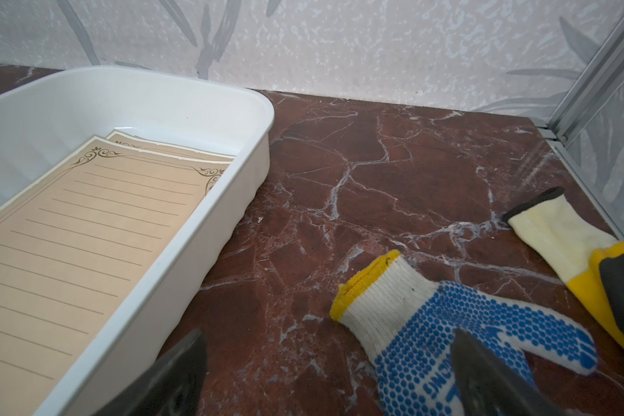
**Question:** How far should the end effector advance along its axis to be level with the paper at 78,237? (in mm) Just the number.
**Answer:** 108

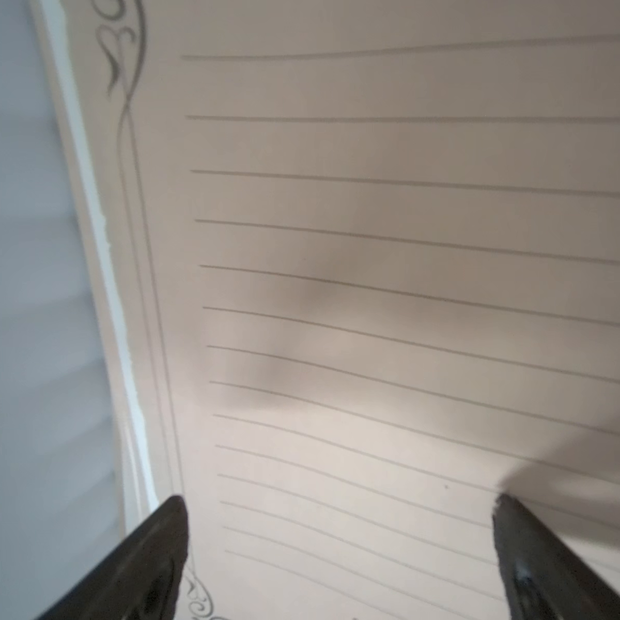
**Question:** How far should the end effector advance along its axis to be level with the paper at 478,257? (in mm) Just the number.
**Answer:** 12

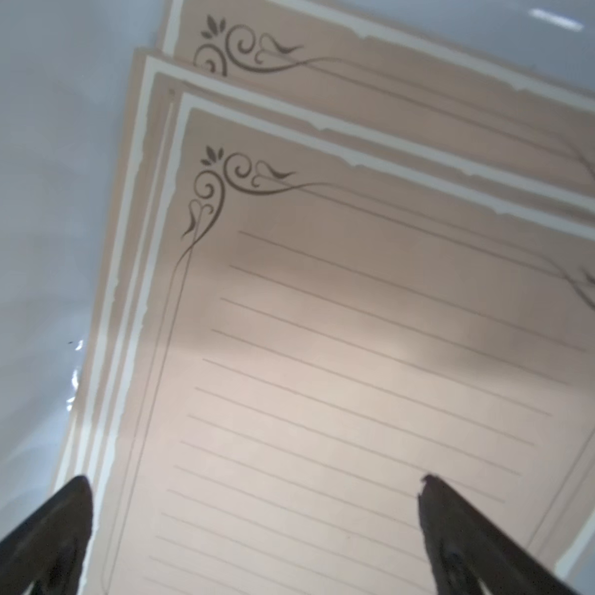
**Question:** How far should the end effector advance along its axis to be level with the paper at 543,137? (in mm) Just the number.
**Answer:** 49

